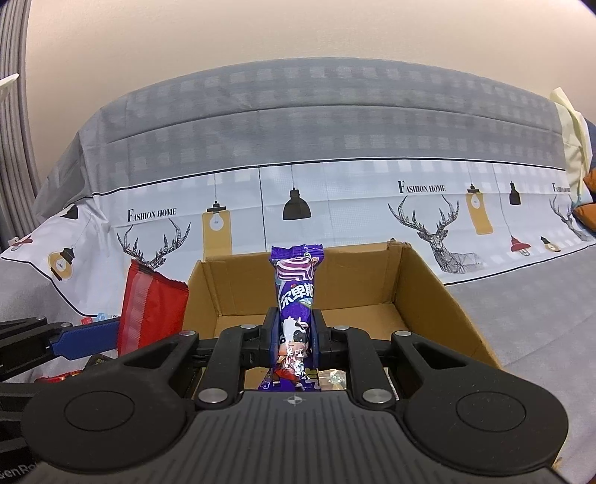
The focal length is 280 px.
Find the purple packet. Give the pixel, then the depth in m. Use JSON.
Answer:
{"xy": [296, 298], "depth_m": 0.136}

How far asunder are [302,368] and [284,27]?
0.824 meters

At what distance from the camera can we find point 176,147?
0.561m

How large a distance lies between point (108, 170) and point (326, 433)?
0.739 metres

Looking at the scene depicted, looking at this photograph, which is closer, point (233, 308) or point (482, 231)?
point (233, 308)

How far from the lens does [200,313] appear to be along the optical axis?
33.3 cm

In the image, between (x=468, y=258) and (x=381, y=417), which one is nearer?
(x=381, y=417)

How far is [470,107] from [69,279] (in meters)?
1.035

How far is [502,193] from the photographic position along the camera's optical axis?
0.597m

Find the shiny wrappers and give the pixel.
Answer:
(332, 376)

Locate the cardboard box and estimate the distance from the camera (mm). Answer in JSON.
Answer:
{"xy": [428, 283], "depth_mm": 304}

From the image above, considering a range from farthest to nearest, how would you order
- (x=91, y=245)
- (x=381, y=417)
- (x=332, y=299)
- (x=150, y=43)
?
(x=150, y=43)
(x=91, y=245)
(x=332, y=299)
(x=381, y=417)

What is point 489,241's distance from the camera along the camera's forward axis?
1.835ft

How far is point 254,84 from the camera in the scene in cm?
54.1

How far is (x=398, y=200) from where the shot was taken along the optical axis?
0.586 meters

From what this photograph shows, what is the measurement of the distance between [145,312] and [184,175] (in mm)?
512

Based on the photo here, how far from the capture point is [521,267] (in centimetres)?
48.6

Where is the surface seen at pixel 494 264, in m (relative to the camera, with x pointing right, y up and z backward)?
(0.442, -0.034, -0.509)

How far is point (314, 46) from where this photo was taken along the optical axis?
2.038 ft

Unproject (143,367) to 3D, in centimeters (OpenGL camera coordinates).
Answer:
(-4.8, -3.7, -7.1)
